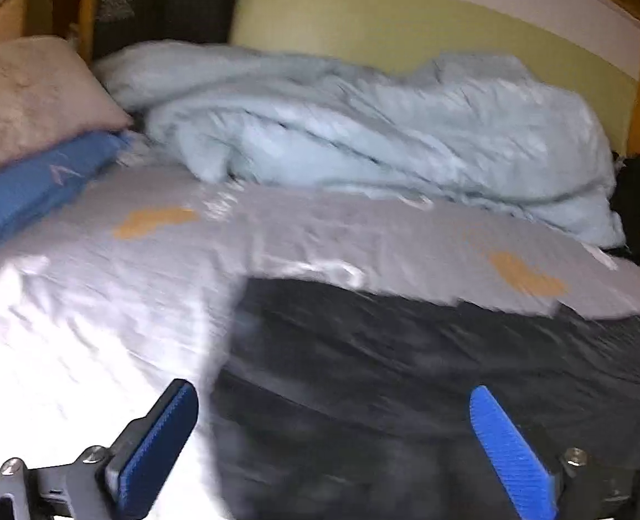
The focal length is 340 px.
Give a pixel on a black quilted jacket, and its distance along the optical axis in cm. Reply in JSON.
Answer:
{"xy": [444, 403], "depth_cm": 23.1}

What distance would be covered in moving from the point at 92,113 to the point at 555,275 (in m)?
0.985

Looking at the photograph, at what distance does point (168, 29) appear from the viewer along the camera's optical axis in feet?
2.530

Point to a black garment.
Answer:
[634,203]

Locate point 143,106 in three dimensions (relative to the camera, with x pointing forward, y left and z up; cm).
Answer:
(68.3, 42.3, 37.5)

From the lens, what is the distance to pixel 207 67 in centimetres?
64.0

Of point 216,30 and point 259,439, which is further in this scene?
point 216,30

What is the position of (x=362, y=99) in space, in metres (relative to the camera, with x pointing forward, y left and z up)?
(0.682, -0.090, 0.351)

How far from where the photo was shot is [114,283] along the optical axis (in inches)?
13.49

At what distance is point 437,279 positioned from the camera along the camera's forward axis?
0.423m

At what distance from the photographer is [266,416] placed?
0.710 feet

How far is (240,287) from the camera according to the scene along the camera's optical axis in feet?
1.199

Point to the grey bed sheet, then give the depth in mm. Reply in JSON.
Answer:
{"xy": [73, 315], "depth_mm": 287}

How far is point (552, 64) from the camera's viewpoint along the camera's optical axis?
769 mm

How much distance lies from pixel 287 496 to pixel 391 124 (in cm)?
65.5

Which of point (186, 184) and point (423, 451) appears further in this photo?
point (186, 184)

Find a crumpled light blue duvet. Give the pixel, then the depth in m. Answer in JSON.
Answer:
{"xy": [387, 138], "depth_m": 0.596}

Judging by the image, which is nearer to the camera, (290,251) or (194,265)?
(194,265)

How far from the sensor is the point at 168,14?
2.437 feet

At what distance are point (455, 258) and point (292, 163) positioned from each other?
330 mm

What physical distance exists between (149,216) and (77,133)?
350 mm
